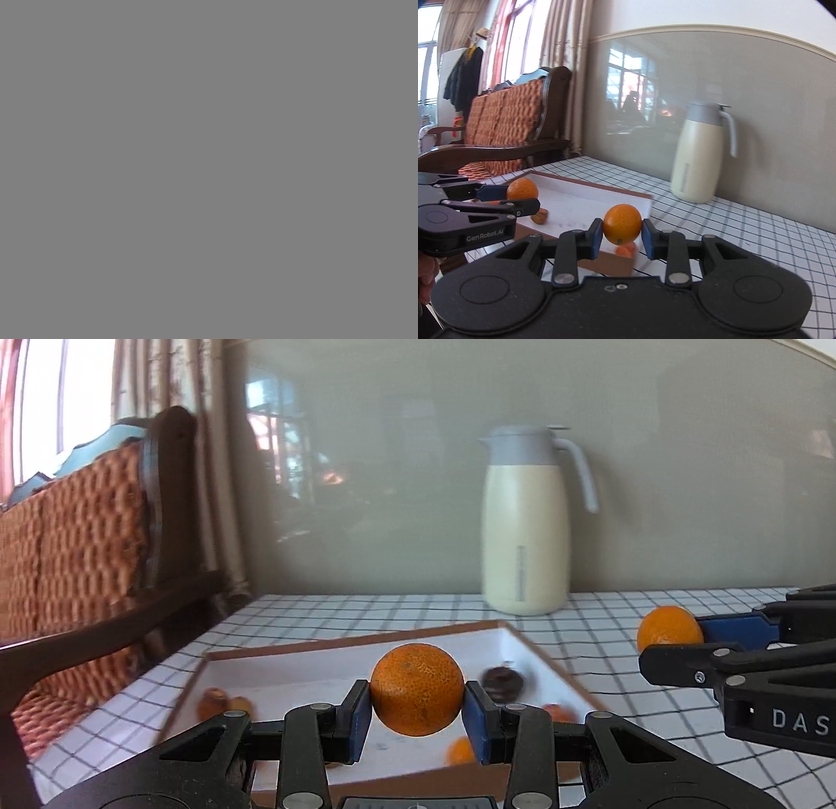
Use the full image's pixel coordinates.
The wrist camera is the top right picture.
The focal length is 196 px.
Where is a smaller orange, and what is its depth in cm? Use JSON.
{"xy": [622, 223], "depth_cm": 13.4}
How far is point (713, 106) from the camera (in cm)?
43.2
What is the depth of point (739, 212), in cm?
46.9
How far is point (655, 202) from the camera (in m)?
0.502
